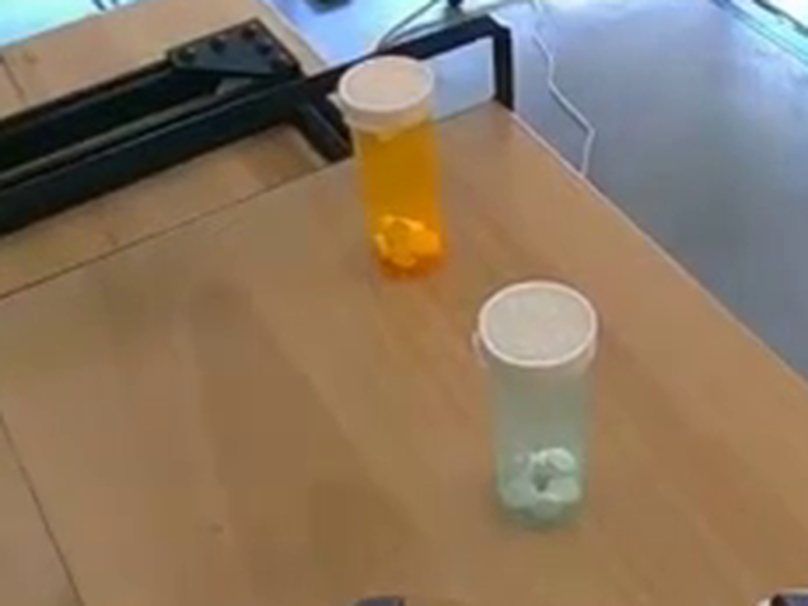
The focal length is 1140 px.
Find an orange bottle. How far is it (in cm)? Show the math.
Position in the image: (397, 166)
Edge pixels: (381, 57), (400, 273)
Span in the image = sqrt((400 - 381)^2 + (273 - 57)^2) = 217 px
Physical span: about 6.5 cm
Depth = focal length * physical span / span in the image = 1140 * 6.5 / 217 = 34.1 cm
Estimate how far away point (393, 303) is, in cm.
34.2
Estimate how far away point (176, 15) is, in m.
0.727
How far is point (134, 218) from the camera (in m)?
0.605
